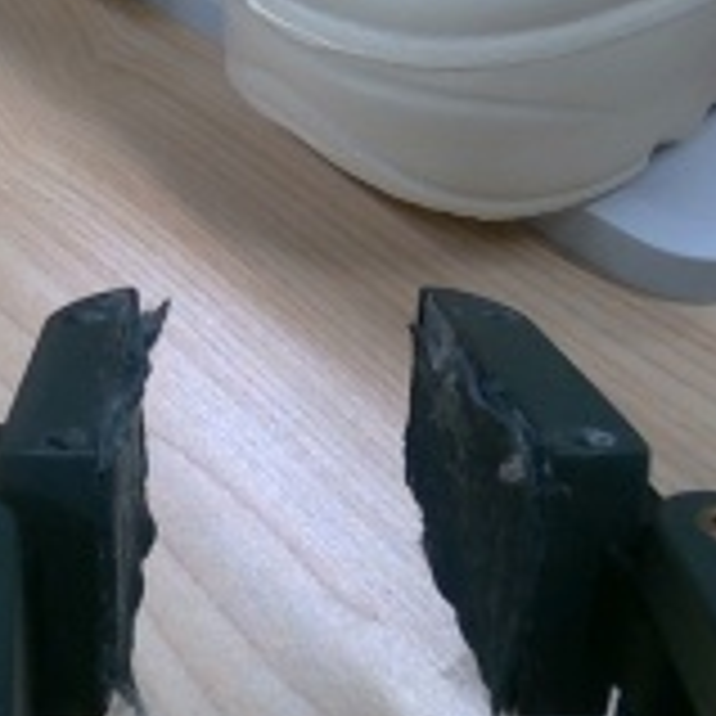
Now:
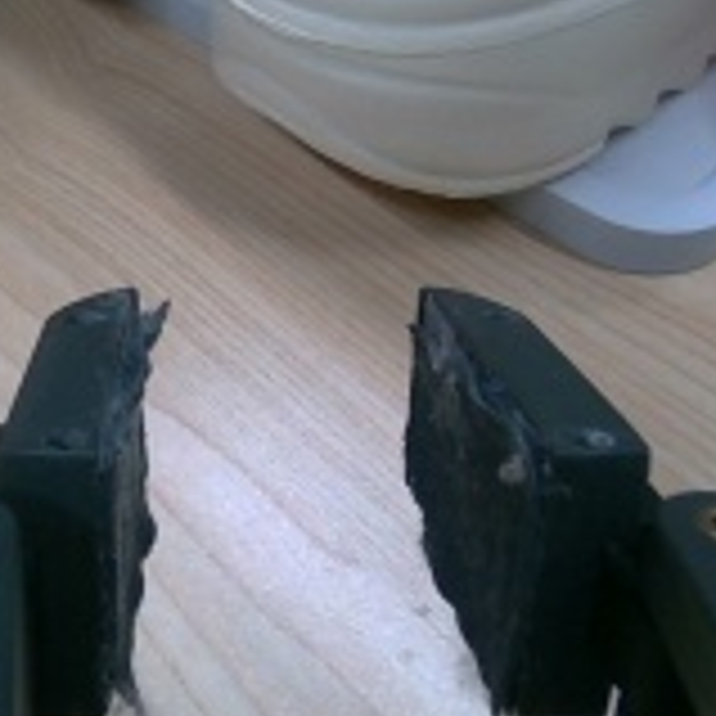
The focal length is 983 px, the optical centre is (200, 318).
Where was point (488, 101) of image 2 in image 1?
[527, 118]
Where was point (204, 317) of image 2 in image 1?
[214, 341]
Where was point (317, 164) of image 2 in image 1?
[335, 175]
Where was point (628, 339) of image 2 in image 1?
[670, 374]
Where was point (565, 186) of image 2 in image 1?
[605, 207]
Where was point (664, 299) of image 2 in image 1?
[709, 330]
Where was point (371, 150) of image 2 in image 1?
[397, 168]
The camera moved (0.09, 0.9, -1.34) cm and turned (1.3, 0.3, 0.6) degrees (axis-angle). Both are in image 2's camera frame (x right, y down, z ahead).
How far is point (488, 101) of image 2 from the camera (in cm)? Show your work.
Same point in image 1: (527, 118)
Lens distortion: small
Corrected for the turn = (527, 118) rotated by (-1.3, -0.3, -0.6) degrees = (518, 138)
Shift in y = 138 - 101 = 37 px
Pixels from centre = 138 - 318 = -180 px
Depth = (focal length × move down - pixels from centre × move ahead) / shift = (983 × 0.9 - (-180) × (-1.34)) / 37 = (884.7 - 241.2) / 37 = 643.5 / 37 = 17.4 cm
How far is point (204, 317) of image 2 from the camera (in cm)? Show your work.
Same point in image 1: (214, 341)
Lens distortion: small
Corrected for the turn = (214, 341) rotated by (-1.3, -0.3, -0.6) degrees = (209, 363)
Shift in y = 363 - 317 = 46 px
Pixels from centre = 363 - 318 = 45 px
Depth = (focal length × move down - pixels from centre × move ahead) / shift = (983 × 0.9 - 45 × (-1.34)) / 46 = (884.7 - (-60.3)) / 46 = 945 / 46 = 20.5 cm
